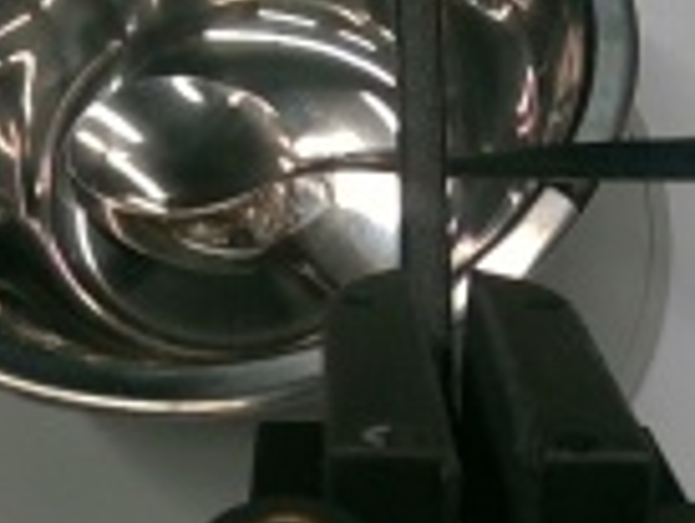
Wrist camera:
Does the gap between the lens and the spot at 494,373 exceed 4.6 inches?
No.
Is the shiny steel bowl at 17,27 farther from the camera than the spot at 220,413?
Yes.
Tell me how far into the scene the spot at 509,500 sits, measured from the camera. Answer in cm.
The camera is 7.5 centimeters from the spot at 509,500.
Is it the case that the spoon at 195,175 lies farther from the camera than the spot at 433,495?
Yes.
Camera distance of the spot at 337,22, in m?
The camera is 0.230 meters from the spot at 337,22.
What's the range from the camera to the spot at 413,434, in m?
The spot at 413,434 sits about 0.076 meters away.
